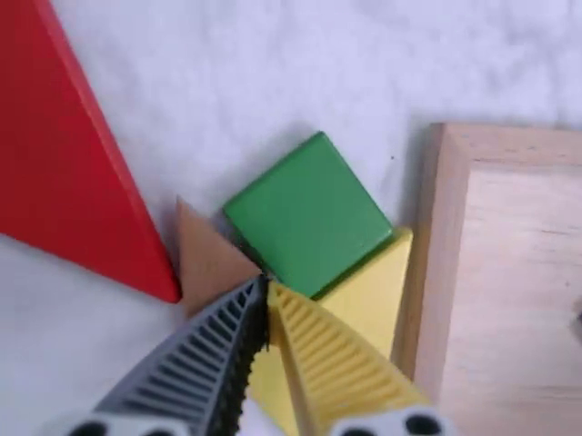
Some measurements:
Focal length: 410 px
camera range to the spot at pixel (197, 356) (centimetres): 9
the spot at pixel (527, 172) camera range (centimetres): 12
the spot at pixel (221, 218) depth estimate (centimetres): 12
the spot at pixel (329, 215) z-depth (centimetres): 11
